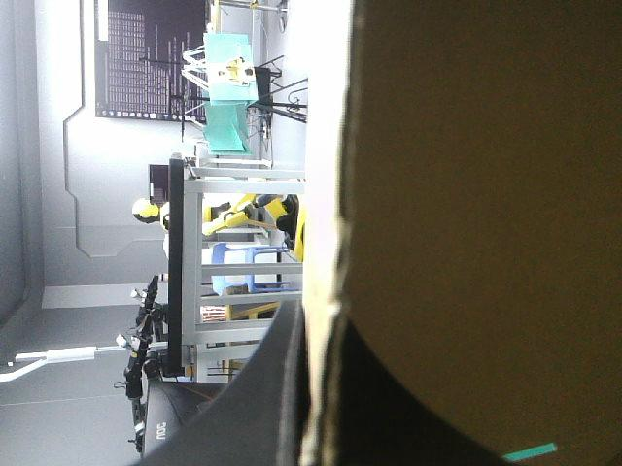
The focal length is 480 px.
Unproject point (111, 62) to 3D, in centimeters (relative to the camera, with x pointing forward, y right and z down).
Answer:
(398.1, -161.0, -120.4)

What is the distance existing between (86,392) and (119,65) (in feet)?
8.313

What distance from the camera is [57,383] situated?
129.91 inches

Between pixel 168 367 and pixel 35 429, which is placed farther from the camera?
pixel 35 429

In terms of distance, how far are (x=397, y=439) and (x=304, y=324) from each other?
0.139ft

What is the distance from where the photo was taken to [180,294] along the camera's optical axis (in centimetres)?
154.4

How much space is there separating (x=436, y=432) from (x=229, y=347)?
5.624 feet

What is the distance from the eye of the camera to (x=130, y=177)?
426.9 cm

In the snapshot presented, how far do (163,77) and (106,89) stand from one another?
0.478m

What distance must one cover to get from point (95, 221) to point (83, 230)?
0.459 ft

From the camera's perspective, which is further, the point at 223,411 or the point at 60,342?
the point at 60,342

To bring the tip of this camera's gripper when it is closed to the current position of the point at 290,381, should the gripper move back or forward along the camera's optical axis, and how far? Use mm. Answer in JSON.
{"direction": "back", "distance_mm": 39}

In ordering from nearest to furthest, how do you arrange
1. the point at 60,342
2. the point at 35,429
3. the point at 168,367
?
the point at 168,367 → the point at 35,429 → the point at 60,342

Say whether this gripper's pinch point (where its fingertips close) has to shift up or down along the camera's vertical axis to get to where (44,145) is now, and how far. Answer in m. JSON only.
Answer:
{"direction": "up", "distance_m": 0.571}

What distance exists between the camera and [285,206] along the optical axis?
3160 millimetres

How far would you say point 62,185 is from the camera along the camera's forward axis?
420.6cm

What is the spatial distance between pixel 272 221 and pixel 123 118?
68.37 inches

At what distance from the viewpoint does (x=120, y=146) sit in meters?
4.189

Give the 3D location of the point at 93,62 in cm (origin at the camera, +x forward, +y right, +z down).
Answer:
(395.6, -174.1, -119.6)

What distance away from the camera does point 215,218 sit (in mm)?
3068

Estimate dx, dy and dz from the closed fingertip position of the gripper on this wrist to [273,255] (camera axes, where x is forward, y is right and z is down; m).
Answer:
(3.440, -0.253, 0.318)

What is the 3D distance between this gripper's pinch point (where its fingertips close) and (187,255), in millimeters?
1475

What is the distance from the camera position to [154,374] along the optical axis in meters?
1.611

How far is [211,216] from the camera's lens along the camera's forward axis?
306.7 centimetres

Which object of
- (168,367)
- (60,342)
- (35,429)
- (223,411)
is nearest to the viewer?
(223,411)

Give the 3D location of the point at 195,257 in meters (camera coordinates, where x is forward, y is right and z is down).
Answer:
(1.549, -0.359, 0.158)

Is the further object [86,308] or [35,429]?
[86,308]
